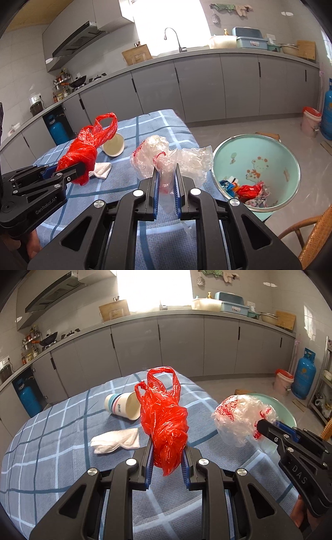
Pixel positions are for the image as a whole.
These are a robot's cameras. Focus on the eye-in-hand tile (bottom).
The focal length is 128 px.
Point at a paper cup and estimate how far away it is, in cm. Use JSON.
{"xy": [122, 406], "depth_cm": 27.5}
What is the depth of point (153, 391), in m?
0.142
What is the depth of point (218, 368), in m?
1.281
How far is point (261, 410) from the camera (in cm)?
13.0
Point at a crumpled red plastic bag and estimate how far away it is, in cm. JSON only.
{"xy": [164, 421], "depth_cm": 11.2}
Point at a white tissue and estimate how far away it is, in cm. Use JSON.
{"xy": [116, 441], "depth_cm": 23.8}
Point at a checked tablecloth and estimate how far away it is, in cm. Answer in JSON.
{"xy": [62, 457], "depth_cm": 22.2}
